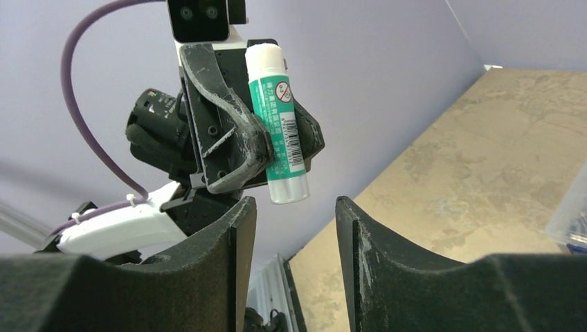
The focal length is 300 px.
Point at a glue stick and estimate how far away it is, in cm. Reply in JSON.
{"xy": [270, 88], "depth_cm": 13.6}
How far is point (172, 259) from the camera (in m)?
0.07
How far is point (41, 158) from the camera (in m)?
0.65
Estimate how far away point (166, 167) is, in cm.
29.6
